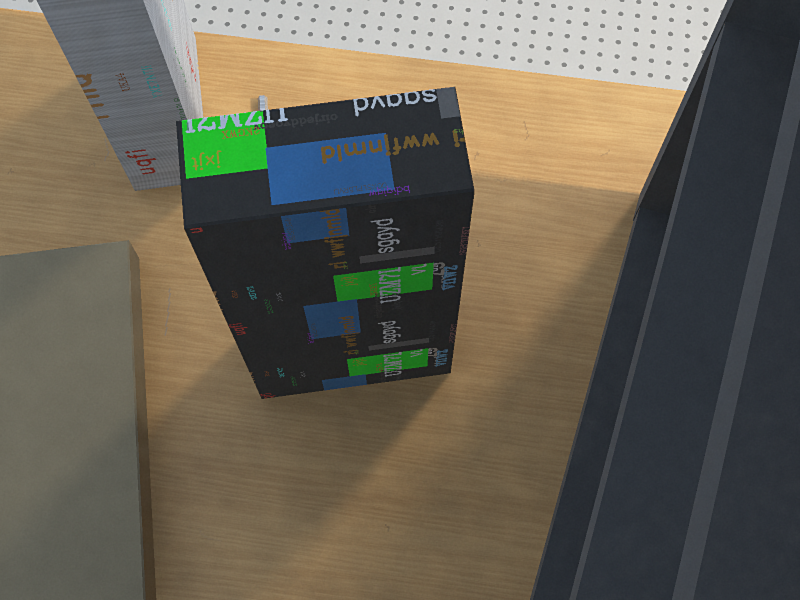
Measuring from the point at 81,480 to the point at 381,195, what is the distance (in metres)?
0.222

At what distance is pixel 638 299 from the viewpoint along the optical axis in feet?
1.661

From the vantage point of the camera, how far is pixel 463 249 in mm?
373

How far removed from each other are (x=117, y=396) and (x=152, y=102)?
132 millimetres

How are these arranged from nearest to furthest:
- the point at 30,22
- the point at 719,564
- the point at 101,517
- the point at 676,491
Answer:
the point at 719,564 → the point at 676,491 → the point at 101,517 → the point at 30,22

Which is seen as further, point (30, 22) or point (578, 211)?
point (30, 22)

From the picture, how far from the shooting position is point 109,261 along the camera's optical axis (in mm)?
507

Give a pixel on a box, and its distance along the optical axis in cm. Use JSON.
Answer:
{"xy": [333, 235], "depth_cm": 34.8}

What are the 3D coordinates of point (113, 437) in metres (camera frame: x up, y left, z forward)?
(-0.061, 0.127, 0.476)

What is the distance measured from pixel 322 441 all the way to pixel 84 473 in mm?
106

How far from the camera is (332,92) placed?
0.566 metres

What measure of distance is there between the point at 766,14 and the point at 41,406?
0.340 m

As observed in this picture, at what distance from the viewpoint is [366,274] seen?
382mm

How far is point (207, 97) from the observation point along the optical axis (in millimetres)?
565

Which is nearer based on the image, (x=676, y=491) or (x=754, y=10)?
(x=676, y=491)

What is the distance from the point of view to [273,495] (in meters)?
0.490

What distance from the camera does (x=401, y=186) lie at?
33.2 centimetres

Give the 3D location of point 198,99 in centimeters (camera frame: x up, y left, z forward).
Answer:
(10.2, 10.3, 54.9)
